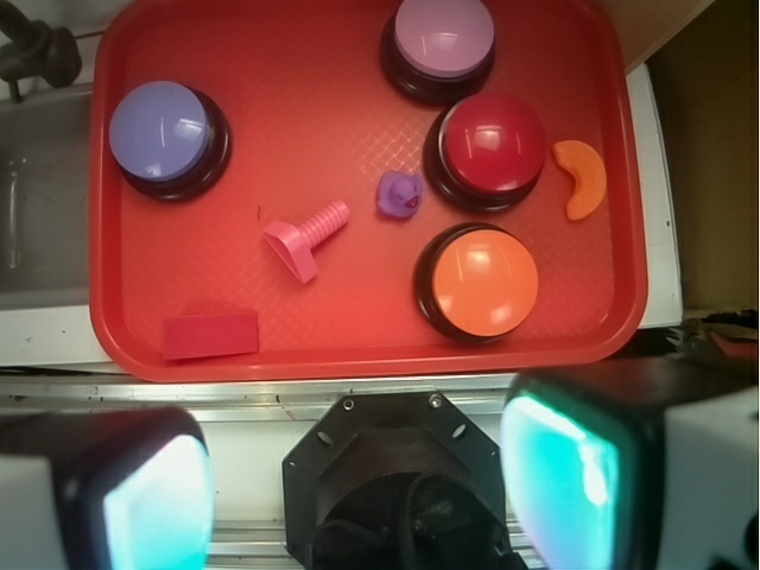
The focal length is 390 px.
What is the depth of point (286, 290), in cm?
30.0
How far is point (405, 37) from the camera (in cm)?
28.0
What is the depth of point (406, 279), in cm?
30.3
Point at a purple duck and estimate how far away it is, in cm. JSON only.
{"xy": [399, 190], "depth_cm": 28.2}
